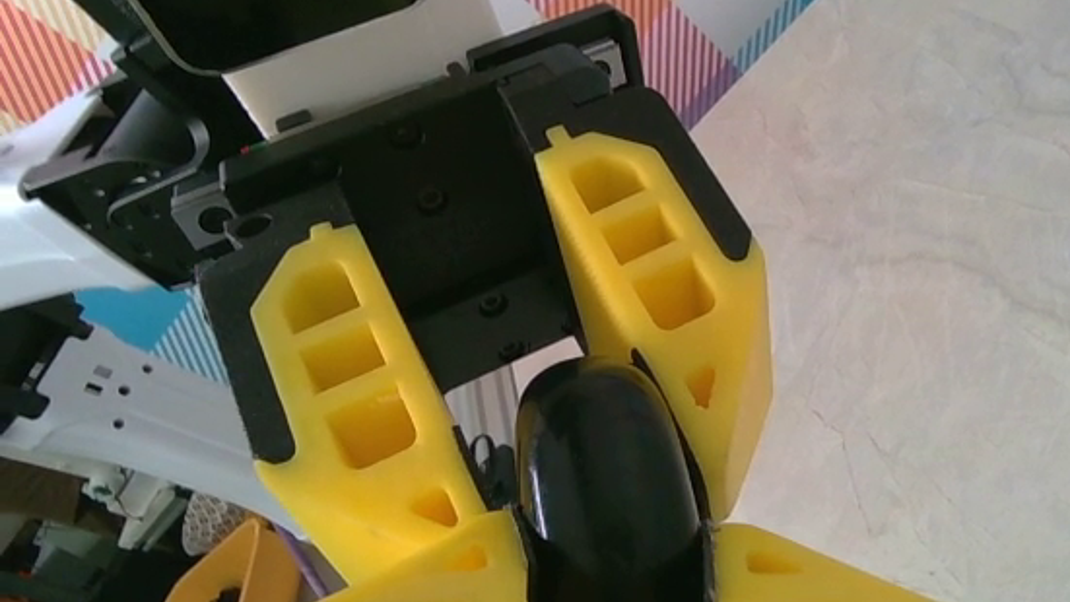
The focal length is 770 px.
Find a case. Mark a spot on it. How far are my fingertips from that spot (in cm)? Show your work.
Where the fingertips would meet: pixel (624, 566), depth ≈ 9.3 cm
Case: pixel (606, 529), depth ≈ 7.8 cm
Ahead = object depth − fingertip depth = 7.8 − 9.3 = -1.5 cm
Right of the fingertips ≈ -0.2 cm
Down from the fingertips ≈ -0.9 cm
Total distance = √(ahead² + right² + down²) = √((-1.5)² + (-0.2)² + (-0.9)²) = 1.8 cm
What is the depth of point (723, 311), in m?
0.113
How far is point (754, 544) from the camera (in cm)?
8.1
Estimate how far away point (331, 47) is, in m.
0.139
